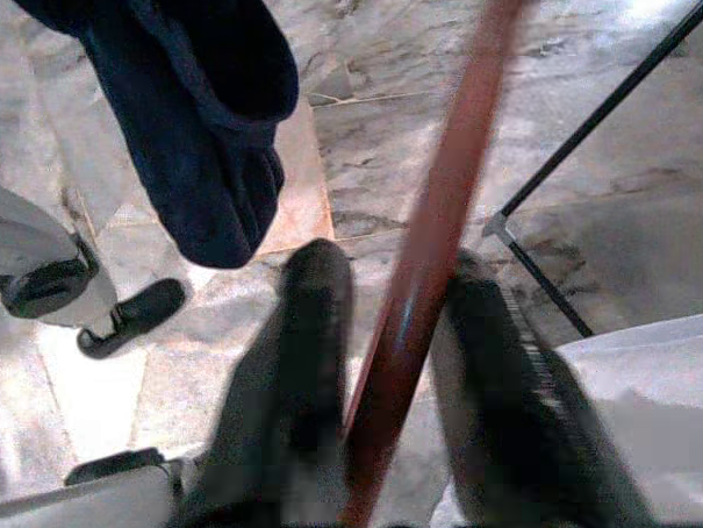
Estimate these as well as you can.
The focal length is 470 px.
deeper of the surface at <151, 380> and the surface at <72, 143>: the surface at <72, 143>
farther object (the surface at <537, 216> | the surface at <411, 44>): the surface at <411, 44>
the surface at <72, 143> → the surface at <151, 380> length: 0.48m
